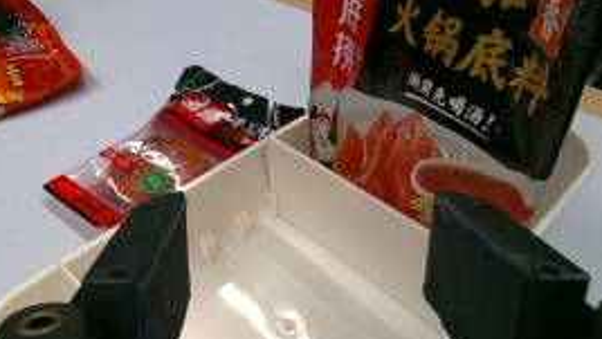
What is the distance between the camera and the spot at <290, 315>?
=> The spot at <290, 315> sits about 9.5 in away.
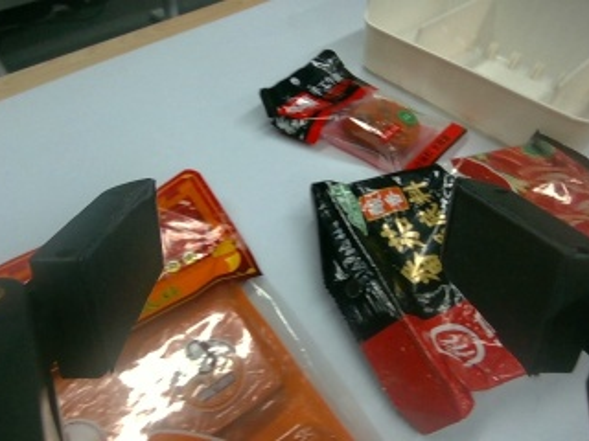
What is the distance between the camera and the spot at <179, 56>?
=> The spot at <179, 56> sits about 16.3 in away.
